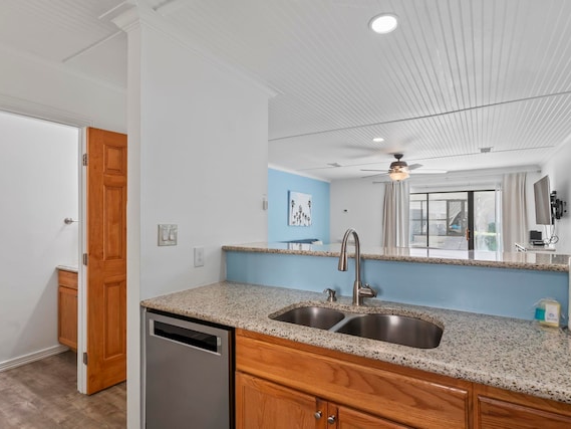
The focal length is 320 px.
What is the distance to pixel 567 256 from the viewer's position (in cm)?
147

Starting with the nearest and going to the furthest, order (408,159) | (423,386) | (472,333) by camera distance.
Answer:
1. (423,386)
2. (472,333)
3. (408,159)

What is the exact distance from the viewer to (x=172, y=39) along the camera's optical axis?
71.1 inches

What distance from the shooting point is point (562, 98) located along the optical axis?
253 centimetres

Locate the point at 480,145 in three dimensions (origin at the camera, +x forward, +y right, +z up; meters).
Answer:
(4.11, 2.60, 0.93)

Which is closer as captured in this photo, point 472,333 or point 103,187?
point 472,333

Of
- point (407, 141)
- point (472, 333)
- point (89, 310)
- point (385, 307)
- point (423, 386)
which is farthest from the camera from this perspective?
point (407, 141)

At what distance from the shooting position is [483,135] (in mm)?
3631

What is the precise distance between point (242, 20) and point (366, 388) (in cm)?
179

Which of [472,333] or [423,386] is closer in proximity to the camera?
[423,386]

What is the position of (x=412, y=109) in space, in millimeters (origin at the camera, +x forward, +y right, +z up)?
(2832, 1162, 960)

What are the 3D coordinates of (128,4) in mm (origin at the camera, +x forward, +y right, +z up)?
(1599, -767, 1033)

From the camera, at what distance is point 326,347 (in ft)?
3.69

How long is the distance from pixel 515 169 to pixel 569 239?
258 cm

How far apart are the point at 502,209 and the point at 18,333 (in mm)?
7436

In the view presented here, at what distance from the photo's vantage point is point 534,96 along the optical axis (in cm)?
250

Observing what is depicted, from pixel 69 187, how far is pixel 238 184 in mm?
2396

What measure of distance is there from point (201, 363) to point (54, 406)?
170 cm

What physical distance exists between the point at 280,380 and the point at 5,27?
235 cm

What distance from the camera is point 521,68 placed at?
2.04 meters

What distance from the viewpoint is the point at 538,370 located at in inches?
34.3

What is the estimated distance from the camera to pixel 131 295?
5.57 ft

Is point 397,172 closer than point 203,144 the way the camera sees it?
No
